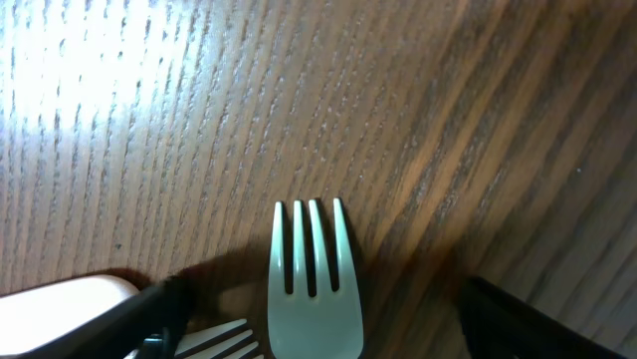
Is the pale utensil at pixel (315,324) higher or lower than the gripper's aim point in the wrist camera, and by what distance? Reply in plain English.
Should be 0.007m down.
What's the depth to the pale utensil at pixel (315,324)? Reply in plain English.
Maybe 0.094m.
